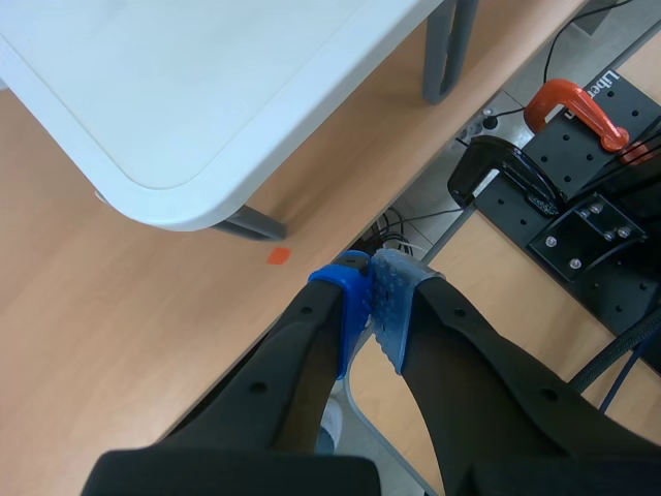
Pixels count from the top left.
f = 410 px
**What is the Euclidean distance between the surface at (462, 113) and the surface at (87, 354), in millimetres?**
532 millimetres

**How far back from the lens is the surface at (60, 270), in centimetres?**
52 centimetres

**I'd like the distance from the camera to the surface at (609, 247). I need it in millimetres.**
377 millimetres

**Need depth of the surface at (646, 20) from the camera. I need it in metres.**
1.14 metres

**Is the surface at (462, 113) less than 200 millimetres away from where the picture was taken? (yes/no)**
No

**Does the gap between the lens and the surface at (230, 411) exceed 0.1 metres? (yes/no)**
No

